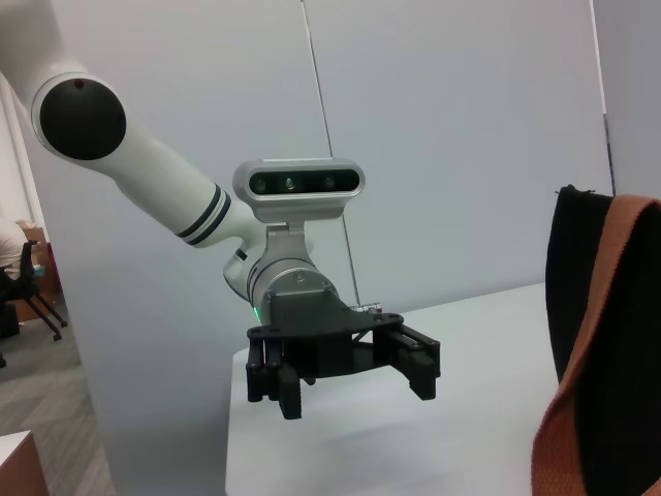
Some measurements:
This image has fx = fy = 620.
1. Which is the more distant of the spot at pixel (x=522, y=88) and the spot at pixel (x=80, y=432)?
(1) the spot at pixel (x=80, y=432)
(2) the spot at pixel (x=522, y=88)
(1)
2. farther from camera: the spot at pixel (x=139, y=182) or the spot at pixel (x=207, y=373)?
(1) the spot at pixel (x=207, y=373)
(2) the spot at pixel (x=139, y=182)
(1)
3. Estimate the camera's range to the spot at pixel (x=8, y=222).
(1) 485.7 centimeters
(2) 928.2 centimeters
(1)
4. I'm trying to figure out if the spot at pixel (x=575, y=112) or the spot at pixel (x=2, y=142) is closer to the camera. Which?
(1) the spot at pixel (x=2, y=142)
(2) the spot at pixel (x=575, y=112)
(2)
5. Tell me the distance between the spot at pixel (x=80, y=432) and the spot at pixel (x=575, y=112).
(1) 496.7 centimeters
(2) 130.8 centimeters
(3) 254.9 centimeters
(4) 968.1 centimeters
(3)
